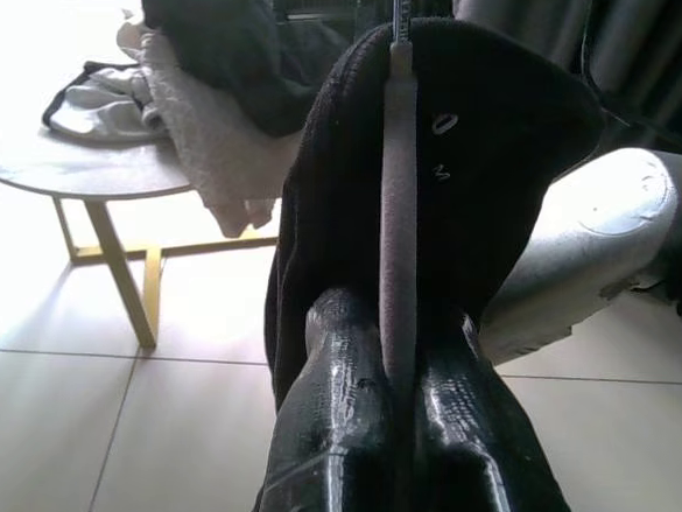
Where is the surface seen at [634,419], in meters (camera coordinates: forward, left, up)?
(0.860, -0.546, -0.304)

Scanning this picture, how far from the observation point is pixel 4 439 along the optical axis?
799 millimetres

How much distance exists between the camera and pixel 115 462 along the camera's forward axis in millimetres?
791

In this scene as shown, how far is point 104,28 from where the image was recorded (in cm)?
76.0

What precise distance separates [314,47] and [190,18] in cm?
14.5

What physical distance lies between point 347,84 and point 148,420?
0.888 m

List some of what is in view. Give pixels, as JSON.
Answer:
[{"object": "grey hanger", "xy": [399, 215]}]

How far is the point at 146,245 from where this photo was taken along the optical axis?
1046 millimetres

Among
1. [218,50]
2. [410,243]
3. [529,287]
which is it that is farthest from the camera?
[218,50]

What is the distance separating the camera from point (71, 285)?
96.7 centimetres

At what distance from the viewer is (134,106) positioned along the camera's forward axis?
61.2 centimetres

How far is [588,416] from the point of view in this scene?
858 millimetres

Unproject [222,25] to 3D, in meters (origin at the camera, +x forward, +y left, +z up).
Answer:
(0.537, 0.137, 0.265)

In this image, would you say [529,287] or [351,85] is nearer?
[351,85]

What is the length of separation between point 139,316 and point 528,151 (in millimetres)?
874

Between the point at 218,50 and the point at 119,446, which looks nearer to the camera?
the point at 218,50

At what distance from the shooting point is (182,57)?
0.563m

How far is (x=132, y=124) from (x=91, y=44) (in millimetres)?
235
